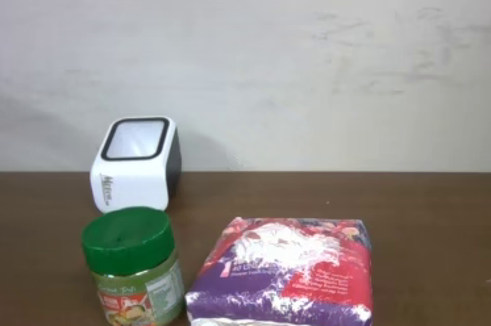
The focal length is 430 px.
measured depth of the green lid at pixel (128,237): 311 mm
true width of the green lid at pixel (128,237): 62 mm
